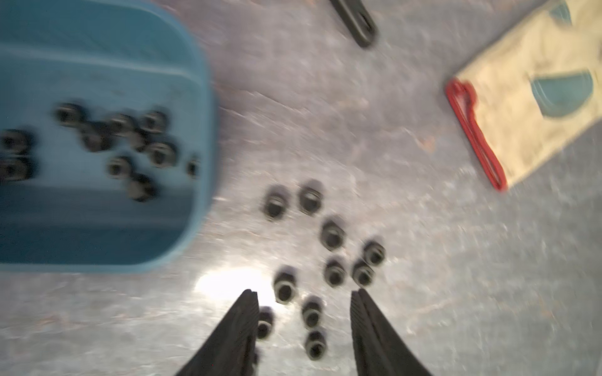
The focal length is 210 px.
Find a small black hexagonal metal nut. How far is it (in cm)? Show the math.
Location: (333, 234)
Edge pixels: (322, 227), (341, 246)
Size in the image = √((341 − 322)² + (246 − 227)²) = 27 px
Actual size ≈ 2.6 cm
Distance = focal length × actual size / size in the image = 210 × 2.6 / 27 = 20.2 cm
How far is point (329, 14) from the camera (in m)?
0.208
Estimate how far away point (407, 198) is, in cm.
23.0
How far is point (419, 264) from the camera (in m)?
0.237
